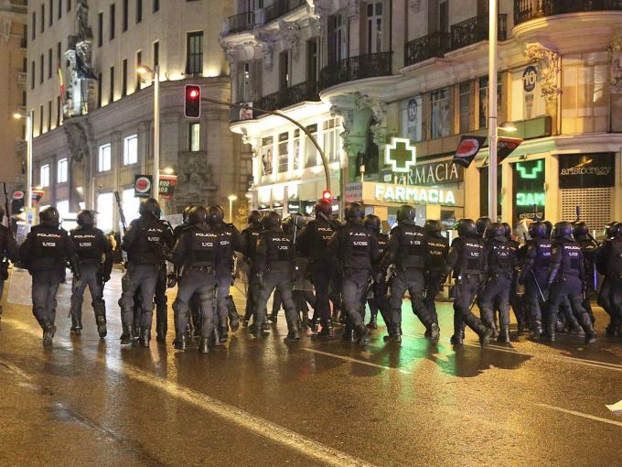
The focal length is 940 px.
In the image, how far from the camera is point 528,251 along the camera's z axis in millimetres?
14148

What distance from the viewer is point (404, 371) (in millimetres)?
10237

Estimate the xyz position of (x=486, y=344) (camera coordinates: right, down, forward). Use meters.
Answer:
(2.38, 1.51, 12.79)

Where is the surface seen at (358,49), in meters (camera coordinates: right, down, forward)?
(1.70, -6.63, 34.10)

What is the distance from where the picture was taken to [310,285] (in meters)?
14.3

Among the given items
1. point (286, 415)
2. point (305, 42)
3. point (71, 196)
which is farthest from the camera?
point (71, 196)

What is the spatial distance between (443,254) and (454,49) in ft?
57.5

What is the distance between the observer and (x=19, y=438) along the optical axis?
6906mm

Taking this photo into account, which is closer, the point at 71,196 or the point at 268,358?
the point at 268,358

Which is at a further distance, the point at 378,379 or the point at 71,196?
the point at 71,196

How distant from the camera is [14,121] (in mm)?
79650

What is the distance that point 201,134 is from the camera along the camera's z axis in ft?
163

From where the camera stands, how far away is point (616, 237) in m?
14.3

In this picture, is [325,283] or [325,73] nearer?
[325,283]

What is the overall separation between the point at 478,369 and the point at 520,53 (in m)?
19.5

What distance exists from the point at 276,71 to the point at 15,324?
27774mm

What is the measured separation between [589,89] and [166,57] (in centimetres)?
2896

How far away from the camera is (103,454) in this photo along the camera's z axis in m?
6.41

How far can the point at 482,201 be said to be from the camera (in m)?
30.1

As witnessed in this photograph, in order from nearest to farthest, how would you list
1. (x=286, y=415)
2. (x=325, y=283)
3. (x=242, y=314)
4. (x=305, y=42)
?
(x=286, y=415), (x=325, y=283), (x=242, y=314), (x=305, y=42)

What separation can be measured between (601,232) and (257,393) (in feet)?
64.4

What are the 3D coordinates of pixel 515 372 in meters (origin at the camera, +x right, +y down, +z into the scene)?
(2.24, 1.52, 10.29)

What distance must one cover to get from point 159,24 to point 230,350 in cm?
4184
